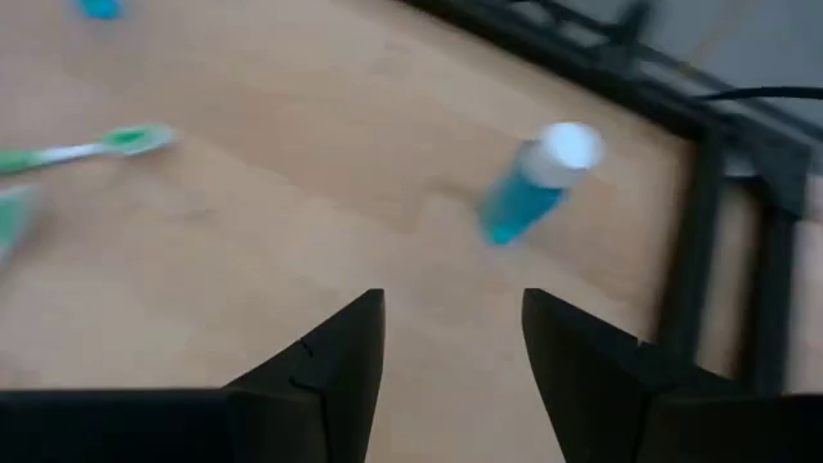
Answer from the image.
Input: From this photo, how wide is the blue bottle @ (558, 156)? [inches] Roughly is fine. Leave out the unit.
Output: 1
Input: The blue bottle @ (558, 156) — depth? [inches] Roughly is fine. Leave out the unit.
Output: 7
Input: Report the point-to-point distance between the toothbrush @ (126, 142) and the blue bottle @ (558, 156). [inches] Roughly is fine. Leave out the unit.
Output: 9
